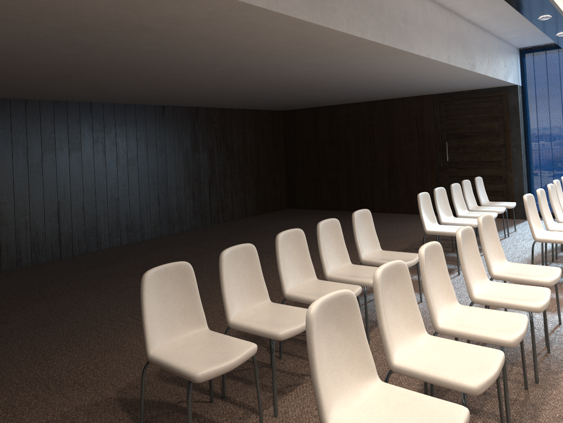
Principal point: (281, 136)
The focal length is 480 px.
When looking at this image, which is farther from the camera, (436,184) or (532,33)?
(436,184)

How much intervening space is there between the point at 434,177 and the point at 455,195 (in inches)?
114

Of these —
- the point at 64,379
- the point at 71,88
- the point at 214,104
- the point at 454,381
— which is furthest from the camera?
the point at 214,104

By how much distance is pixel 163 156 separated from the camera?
9161 mm

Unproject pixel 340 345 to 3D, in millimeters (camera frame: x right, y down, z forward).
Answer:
(261, 919, 2132)

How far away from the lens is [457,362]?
237 cm

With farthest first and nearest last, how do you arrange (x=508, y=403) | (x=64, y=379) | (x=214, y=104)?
(x=214, y=104) → (x=64, y=379) → (x=508, y=403)

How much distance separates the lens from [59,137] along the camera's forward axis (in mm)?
7587

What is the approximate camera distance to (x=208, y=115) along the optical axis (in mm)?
10124

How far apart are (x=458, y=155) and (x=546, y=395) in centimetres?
703

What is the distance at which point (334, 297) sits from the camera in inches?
83.7

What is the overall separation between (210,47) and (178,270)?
209 cm

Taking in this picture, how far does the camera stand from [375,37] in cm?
438

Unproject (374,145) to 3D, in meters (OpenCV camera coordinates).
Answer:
(2.04, 0.19, 10.61)

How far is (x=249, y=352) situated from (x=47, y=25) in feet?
8.12

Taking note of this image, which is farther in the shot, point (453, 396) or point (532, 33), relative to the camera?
point (532, 33)

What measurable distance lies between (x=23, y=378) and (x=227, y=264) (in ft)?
5.73

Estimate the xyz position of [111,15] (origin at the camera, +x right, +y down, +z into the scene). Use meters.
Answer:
(-1.10, -0.79, 3.11)

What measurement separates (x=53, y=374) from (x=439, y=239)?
4617mm

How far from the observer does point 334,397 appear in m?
1.99

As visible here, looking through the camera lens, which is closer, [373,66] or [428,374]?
[428,374]

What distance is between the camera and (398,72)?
6.47 m

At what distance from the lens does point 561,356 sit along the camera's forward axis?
11.0 ft
